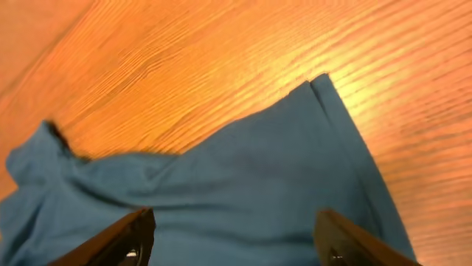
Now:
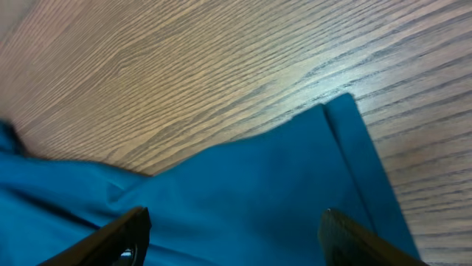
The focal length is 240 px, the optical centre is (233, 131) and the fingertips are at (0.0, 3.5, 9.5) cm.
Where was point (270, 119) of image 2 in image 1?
[267, 95]
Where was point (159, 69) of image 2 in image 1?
[181, 70]
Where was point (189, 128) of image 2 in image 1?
[207, 111]
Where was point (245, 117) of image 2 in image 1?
[250, 96]
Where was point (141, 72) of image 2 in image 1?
[166, 74]
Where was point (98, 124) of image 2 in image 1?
[129, 118]
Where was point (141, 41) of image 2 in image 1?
[165, 50]
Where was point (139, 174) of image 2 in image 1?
[167, 153]
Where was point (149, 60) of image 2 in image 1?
[172, 63]
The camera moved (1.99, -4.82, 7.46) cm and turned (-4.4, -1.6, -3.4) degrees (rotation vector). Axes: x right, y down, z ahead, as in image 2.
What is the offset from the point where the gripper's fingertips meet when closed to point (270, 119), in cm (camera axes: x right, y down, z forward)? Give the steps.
Same point in image 1: (267, 95)
Lens distortion: small
Corrected for the turn = (267, 95) rotated by (4.4, 1.6, 3.4) degrees = (277, 78)
Disparity in y = 78 - 119 = -41 px
Pixels from centre = 78 - 131 = -53 px
Depth = (focal length * move down - pixels from centre * move ahead) / disparity = (240 * (-4.82) - (-53) * 7.46) / (-41) = (-1156.8 - (-395.38)) / (-41) = -761.42 / (-41) = 18.6 cm
Right of the camera = (x - centre x) * depth / focal length = (270 - 233) * 18.6 / 240 = 2.9 cm
Down from the camera = (y - centre y) * depth / focal length = (119 - 131) * 18.6 / 240 = -0.9 cm
From the fingertips = (right, down, depth) - fingertips = (2.9, -0.9, 18.6) - (0.0, 3.5, 9.5) = (2.9, -4.4, 9.1) cm
Between the fingers? no
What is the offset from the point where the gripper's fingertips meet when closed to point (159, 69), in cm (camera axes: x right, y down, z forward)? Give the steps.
Same point in image 1: (181, 70)
Lens distortion: small
Corrected for the turn = (181, 70) rotated by (4.4, 1.6, 3.4) degrees = (191, 47)
Disparity in x = 191 - 159 = 32 px
Pixels from centre = 191 - 233 = -42 px
Depth = (focal length * move right - pixels from centre * move ahead) / disparity = (240 * 1.99 - (-42) * 7.46) / 32 = (477.6 - (-313.32)) / 32 = 790.92 / 32 = 24.7 cm
Right of the camera = (x - centre x) * depth / focal length = (159 - 233) * 24.7 / 240 = -7.6 cm
Down from the camera = (y - centre y) * depth / focal length = (69 - 131) * 24.7 / 240 = -6.4 cm
From the fingertips = (right, down, depth) - fingertips = (-7.6, -6.4, 24.7) - (0.0, 3.5, 9.5) = (-7.6, -9.9, 15.2) cm
Between the fingers? no
